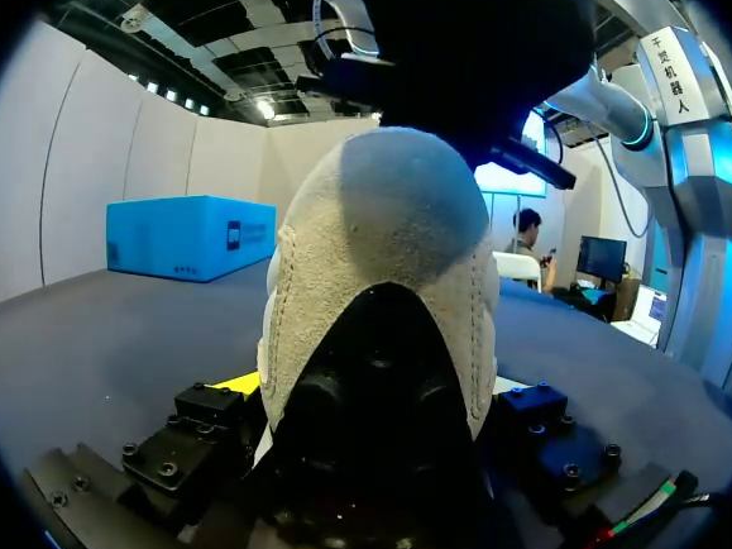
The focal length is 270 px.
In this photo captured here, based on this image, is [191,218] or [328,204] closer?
[328,204]

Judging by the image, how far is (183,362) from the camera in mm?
159

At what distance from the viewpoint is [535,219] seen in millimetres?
1687

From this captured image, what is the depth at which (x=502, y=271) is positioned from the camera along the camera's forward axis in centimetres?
153.6

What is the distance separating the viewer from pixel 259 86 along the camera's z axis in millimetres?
4236

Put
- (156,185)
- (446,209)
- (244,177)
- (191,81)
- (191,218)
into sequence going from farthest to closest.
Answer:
(191,81) > (244,177) > (156,185) > (191,218) > (446,209)

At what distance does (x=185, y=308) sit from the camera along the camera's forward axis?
264 mm

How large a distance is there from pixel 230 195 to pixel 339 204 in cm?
278.6

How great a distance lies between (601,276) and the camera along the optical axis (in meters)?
1.727

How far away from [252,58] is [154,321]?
17.930ft

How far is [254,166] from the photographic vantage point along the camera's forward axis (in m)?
2.491

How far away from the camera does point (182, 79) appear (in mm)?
3232

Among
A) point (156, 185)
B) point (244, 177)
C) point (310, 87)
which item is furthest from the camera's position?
point (244, 177)

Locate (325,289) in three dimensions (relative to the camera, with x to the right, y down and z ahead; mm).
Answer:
(-11, 4, 72)

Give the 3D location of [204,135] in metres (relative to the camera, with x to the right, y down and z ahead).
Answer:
(-1.582, -1.331, 1.989)

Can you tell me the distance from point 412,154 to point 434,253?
1.10 inches

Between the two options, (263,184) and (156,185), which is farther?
(263,184)

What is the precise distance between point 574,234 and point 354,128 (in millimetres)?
2394

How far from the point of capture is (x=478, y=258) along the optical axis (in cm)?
7.5

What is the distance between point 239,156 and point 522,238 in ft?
8.876

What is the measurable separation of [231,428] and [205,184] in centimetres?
273.7

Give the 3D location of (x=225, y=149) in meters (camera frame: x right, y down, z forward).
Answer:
(-1.415, -1.238, 2.203)

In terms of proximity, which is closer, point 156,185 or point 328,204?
point 328,204
